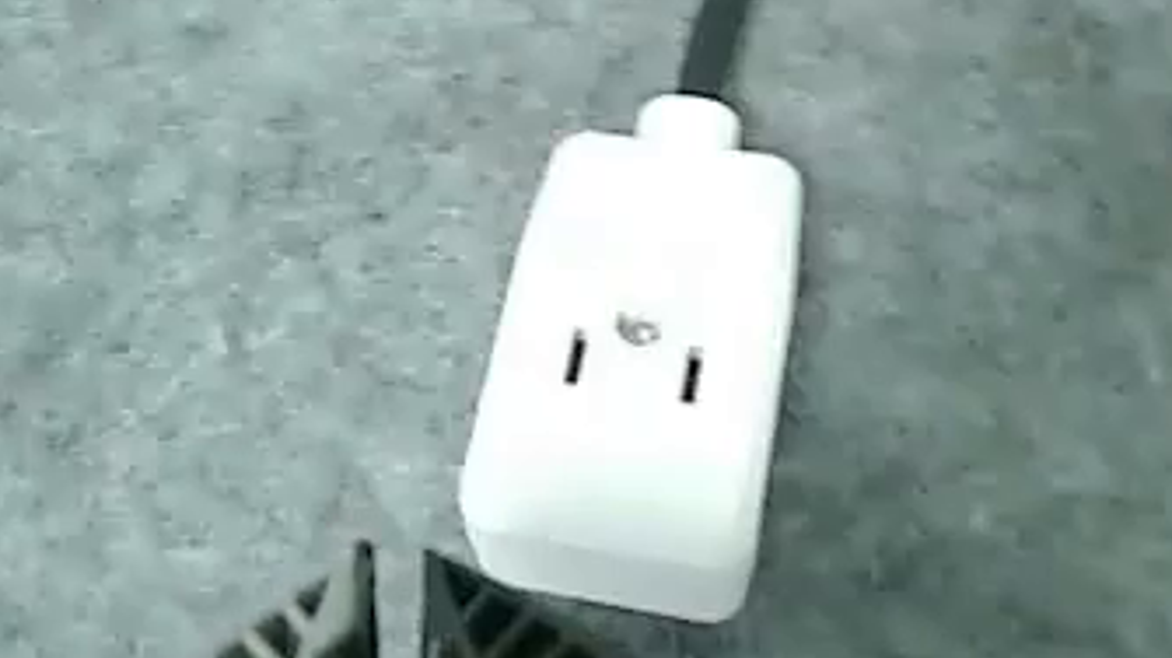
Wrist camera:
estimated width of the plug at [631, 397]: 0.029 metres
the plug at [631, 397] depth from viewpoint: 0.157 metres
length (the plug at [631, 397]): 0.057 metres
